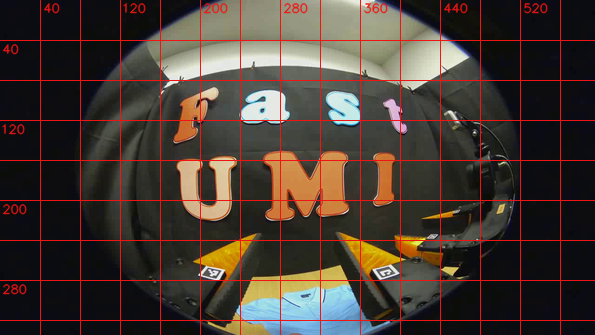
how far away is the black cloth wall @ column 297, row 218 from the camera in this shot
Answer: 22.8 in.
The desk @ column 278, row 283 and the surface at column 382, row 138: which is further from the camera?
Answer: The surface at column 382, row 138.
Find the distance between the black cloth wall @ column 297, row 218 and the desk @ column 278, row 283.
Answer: 15.6 in.
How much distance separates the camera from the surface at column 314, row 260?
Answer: 23.0 in.
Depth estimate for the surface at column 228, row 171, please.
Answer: 22.2 in.
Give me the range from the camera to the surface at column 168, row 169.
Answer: 21.3 in.
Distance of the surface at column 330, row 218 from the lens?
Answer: 23.3 in.
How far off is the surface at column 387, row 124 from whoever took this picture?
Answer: 26.4 in.
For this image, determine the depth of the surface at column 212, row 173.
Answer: 22.0 in.
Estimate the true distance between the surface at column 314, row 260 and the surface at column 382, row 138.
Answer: 29.8 in.
